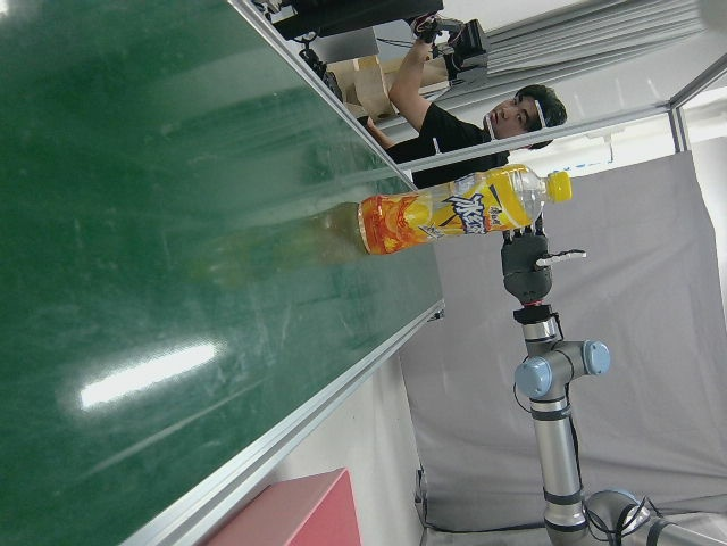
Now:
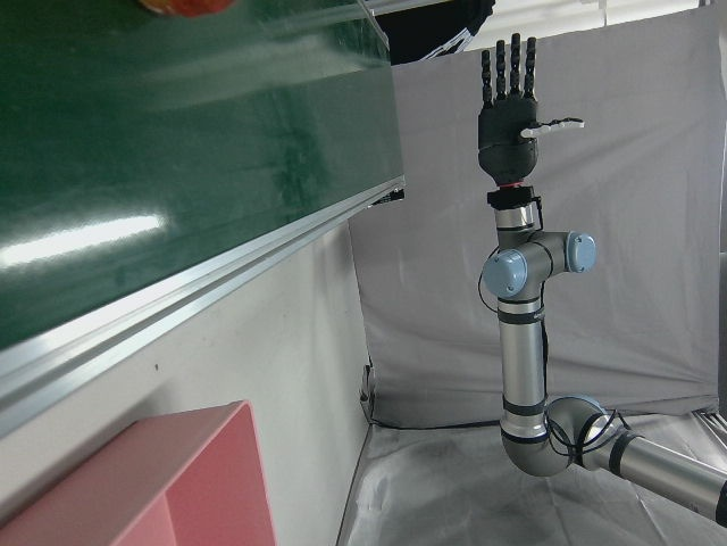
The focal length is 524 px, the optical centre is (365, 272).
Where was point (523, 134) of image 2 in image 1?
[538, 263]
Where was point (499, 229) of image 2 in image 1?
[527, 340]
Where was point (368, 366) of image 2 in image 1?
[420, 471]
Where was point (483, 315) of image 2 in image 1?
[521, 419]
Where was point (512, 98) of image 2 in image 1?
[527, 235]
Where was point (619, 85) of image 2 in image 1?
[618, 217]
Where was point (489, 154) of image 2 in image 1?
[512, 279]
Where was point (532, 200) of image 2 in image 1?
[551, 316]
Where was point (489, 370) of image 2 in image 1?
[531, 472]
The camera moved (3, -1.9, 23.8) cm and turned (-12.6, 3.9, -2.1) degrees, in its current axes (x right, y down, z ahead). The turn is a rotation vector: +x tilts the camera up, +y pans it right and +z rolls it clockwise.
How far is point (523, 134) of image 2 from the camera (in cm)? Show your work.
In image 1: (538, 263)
Lens distortion: small
With the camera's turn undone = (538, 263) rotated by (12.6, -3.9, 2.1) degrees = (506, 153)
Parallax in y = 153 - 134 = 19 px
Pixels from centre = 153 - 272 = -119 px
Depth = (focal length · move down - pixels from centre · move ahead) / parallax = (524 · (-1.9) - (-119) · 23.8) / 19 = (-995.6 - (-2832.2)) / 19 = 1836.6 / 19 = 96.7 cm
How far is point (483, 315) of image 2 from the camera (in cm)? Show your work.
In image 1: (521, 419)
Lens distortion: small
With the camera's turn undone = (521, 419) rotated by (12.6, -3.9, 2.1) degrees = (475, 303)
Parallax in y = 303 - 315 = -12 px
Pixels from centre = 303 - 272 = 31 px
Depth = (focal length · move down - pixels from centre · move ahead) / parallax = (524 · (-1.9) - 31 · 23.8) / (-12) = (-995.6 - 737.8) / (-12) = -1733.4 / (-12) = 144.5 cm
